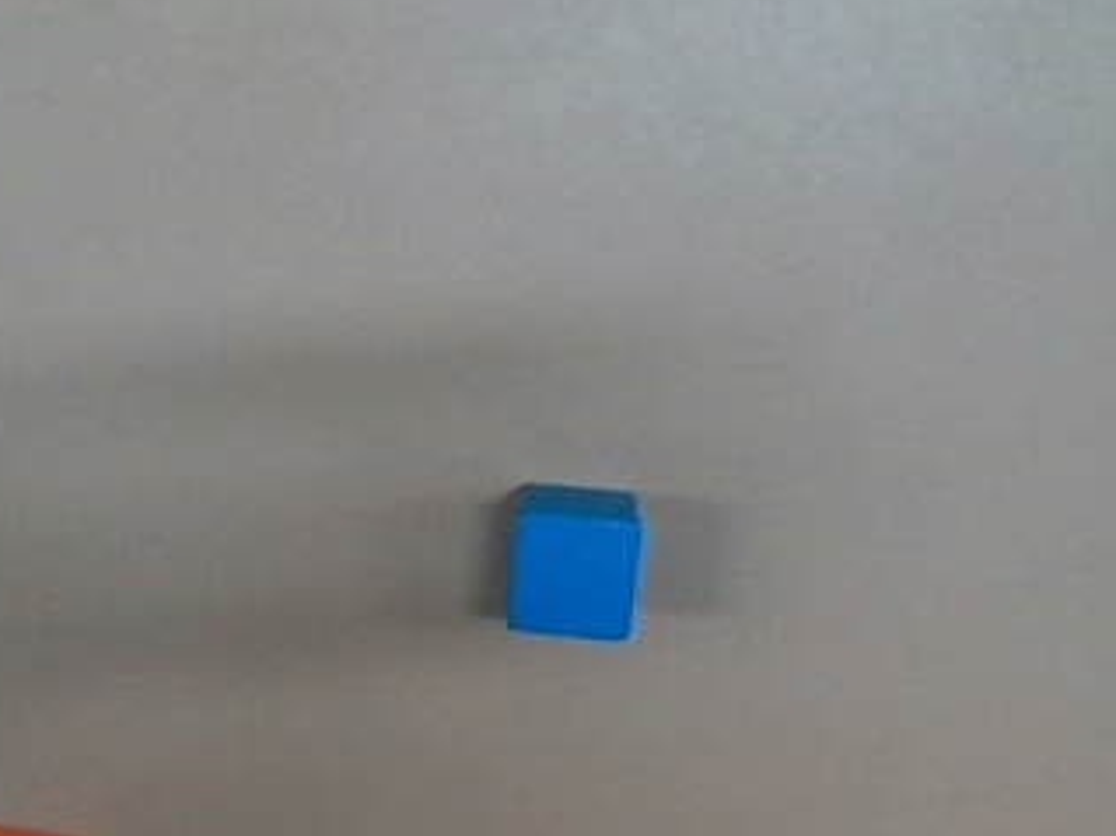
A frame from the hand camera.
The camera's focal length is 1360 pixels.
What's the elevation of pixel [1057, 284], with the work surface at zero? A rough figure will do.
~0 cm
